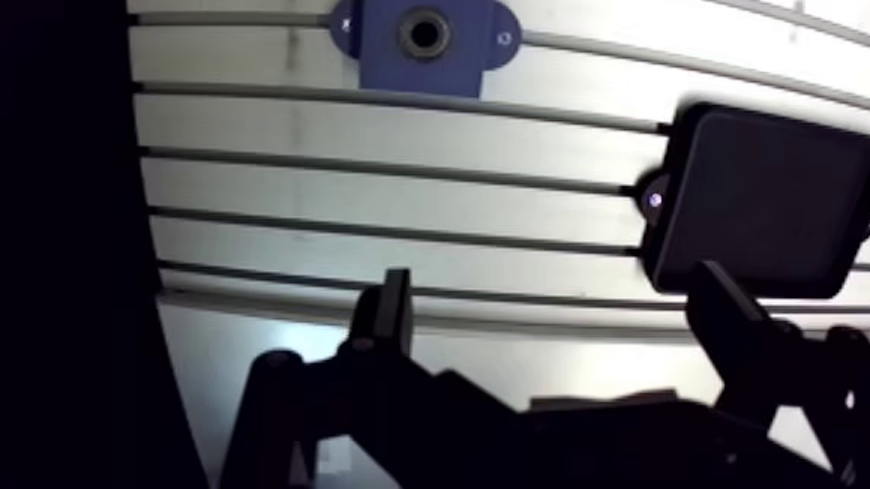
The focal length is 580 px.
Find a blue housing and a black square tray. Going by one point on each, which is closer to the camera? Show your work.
Blue housing: at (393, 65), depth ~ 33.6 cm
Black square tray: at (771, 203), depth ~ 40.3 cm
Compare the depths: 33.6 < 40.3
Closer: blue housing
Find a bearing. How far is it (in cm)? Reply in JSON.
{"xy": [425, 32], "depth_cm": 32.8}
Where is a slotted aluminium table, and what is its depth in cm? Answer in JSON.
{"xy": [345, 210], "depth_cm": 41.0}
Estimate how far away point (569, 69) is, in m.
0.362
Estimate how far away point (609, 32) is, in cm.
34.9
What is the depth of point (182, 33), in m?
0.346
